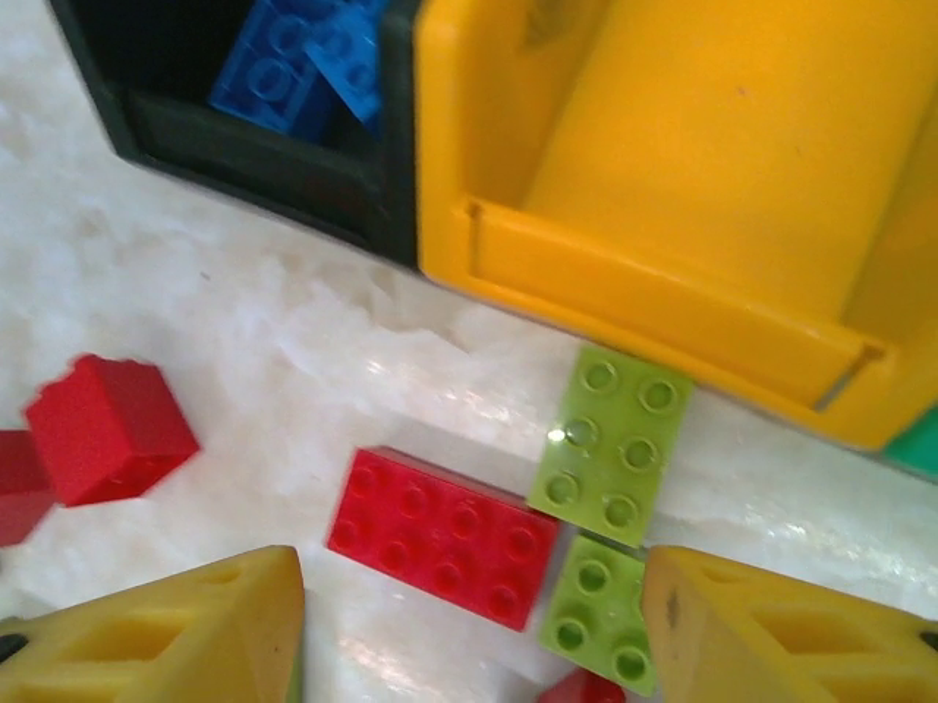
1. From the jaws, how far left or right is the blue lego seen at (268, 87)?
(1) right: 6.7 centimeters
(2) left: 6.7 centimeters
2
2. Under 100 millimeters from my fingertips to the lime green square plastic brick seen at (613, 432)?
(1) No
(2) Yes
2
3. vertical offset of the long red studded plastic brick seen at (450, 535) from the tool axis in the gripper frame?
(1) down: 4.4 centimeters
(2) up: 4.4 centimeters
1
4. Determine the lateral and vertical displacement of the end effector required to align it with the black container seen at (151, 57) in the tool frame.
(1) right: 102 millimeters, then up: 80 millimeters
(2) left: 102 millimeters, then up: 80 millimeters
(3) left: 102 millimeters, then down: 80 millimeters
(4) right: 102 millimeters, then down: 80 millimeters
2
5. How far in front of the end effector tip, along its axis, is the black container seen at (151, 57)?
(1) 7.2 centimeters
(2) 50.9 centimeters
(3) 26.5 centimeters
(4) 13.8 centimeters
4
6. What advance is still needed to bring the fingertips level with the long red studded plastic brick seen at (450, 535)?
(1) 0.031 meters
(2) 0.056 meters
2
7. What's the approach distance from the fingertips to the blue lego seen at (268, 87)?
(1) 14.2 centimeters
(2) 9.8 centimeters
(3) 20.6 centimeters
1
